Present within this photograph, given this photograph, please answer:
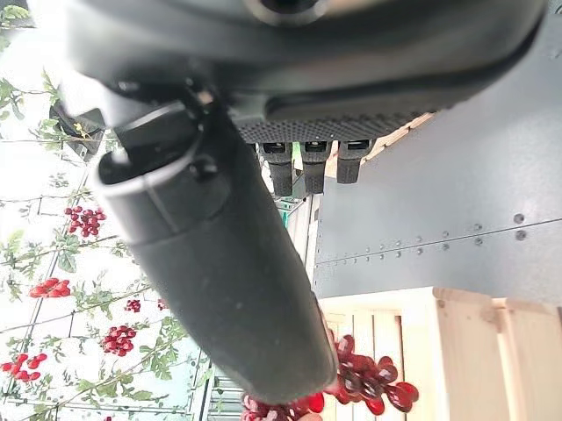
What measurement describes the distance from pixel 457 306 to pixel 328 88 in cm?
23.5

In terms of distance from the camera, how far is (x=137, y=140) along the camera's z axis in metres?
0.052

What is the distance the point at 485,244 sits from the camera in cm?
30.8

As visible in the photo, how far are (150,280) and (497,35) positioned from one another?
0.080m

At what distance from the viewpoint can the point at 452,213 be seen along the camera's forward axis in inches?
14.17

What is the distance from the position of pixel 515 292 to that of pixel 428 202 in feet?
0.545

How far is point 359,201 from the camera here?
602mm

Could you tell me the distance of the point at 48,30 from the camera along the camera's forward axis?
4.4 cm

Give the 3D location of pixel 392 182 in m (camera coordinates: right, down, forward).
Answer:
(0.208, -0.057, 0.498)

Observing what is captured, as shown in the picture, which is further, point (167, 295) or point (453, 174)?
point (453, 174)

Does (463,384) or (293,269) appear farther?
(463,384)

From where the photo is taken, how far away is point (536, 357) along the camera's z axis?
0.703ft

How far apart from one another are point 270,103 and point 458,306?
0.784 ft

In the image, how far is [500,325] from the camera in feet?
0.716

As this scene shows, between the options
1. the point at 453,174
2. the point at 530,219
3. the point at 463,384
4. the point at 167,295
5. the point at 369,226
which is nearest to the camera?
the point at 167,295

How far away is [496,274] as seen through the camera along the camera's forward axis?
28.9 centimetres

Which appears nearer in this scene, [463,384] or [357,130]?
[357,130]

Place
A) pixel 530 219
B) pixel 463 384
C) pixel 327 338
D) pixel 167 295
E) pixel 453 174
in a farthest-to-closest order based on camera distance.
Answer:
pixel 453 174
pixel 530 219
pixel 463 384
pixel 327 338
pixel 167 295

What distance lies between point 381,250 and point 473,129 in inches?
9.10

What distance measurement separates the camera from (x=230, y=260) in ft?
0.190

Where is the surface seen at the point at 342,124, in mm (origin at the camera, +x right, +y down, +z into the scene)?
(17, -24, 73)

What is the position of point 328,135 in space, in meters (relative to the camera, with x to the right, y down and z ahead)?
(0.015, -0.024, 0.082)
